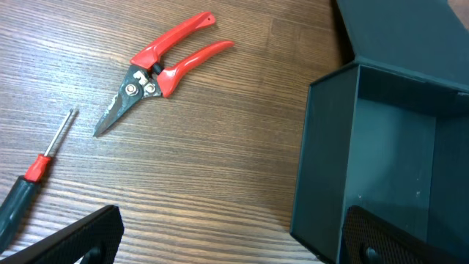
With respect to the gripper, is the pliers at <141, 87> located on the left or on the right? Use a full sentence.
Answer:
To grasp the pliers at <141, 87>, the jaws have to slide left.
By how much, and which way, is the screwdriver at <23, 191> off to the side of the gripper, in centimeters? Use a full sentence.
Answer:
To line the gripper up with the screwdriver at <23, 191>, it needs to move 18.7 cm to the left.
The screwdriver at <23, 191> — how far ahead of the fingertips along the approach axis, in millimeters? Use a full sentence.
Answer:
Measured along the approach axis, the fingertips are short of the screwdriver at <23, 191> by 94 mm.
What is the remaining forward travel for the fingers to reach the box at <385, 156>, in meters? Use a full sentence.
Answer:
The along-axis distance from the fingertips to the box at <385, 156> works out to 0.190 m.
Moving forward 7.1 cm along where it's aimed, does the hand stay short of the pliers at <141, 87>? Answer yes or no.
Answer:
yes
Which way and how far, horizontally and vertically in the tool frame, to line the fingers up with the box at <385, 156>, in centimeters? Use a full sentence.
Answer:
To line the gripper up with the box at <385, 156> in its own frame, it should move 19.4 cm to the right and 9.0 cm down.
